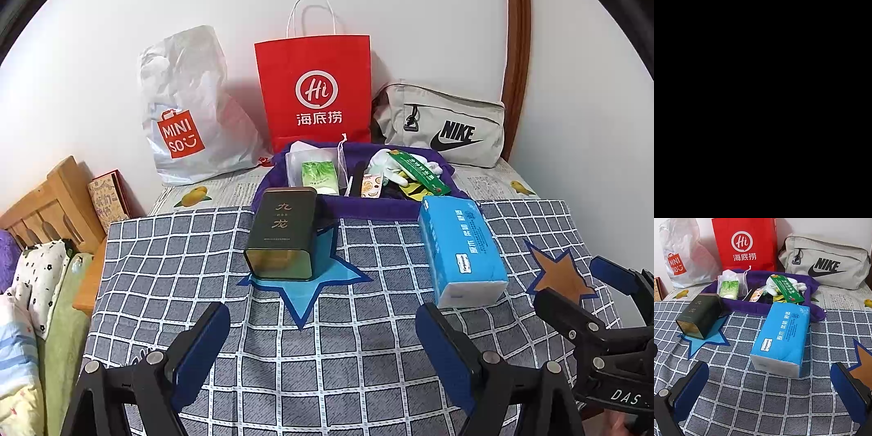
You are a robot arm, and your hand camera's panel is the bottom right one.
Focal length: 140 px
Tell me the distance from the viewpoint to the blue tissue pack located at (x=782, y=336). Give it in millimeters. 255 mm
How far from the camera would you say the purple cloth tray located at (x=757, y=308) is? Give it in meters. 0.375 m
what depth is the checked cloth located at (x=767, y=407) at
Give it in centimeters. 21.5 cm
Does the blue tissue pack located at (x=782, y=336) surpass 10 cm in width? no
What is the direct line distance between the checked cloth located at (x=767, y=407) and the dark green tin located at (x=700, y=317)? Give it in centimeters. 24.7 cm
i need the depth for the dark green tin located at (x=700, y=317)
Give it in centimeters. 31.7 cm
